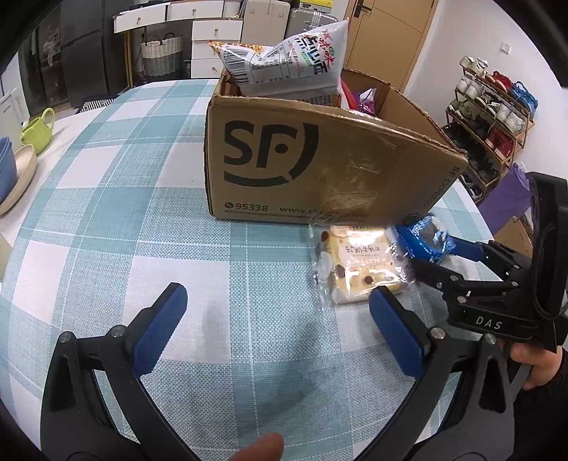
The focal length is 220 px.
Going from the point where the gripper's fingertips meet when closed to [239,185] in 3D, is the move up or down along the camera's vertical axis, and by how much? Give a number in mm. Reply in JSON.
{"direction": "up", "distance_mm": 65}

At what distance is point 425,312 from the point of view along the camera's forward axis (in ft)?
0.62

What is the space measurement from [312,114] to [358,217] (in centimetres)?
12.8

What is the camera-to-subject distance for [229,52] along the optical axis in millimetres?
125

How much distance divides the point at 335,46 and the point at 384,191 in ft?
0.43

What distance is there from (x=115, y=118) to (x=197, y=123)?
19.9cm

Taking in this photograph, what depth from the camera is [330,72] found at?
13.4 cm

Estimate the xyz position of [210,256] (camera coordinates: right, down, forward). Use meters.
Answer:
(-0.061, 0.030, 0.189)

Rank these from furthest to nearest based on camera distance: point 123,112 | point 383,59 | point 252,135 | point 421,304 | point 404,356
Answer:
point 383,59
point 123,112
point 421,304
point 252,135
point 404,356

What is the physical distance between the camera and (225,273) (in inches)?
7.14

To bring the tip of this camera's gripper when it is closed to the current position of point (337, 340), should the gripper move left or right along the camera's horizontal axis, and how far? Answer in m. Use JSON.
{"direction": "right", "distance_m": 0.051}

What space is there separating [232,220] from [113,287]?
0.446 feet

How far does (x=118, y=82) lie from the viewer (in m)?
1.45

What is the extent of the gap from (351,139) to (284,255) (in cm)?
11.8

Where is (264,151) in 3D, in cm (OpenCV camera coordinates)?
(-0.9, -5.0, 14.6)

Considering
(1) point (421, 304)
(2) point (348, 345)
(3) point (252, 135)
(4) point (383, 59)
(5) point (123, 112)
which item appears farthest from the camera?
(4) point (383, 59)

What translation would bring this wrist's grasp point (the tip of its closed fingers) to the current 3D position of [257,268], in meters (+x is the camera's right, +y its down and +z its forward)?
(-0.018, 0.005, 0.059)

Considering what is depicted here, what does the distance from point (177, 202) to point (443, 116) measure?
2.89 meters

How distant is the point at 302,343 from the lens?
157 mm

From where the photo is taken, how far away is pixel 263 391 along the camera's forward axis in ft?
0.42

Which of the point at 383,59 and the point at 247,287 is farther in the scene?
the point at 383,59

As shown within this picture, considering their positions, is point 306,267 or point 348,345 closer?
point 348,345

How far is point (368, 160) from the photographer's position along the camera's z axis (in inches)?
6.02

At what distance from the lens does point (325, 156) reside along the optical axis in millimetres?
150

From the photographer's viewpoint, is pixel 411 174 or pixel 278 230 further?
pixel 278 230

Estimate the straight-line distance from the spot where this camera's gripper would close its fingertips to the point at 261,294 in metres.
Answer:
0.05

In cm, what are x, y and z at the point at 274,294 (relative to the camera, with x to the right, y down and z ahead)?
(-0.3, 6.0, 17.8)
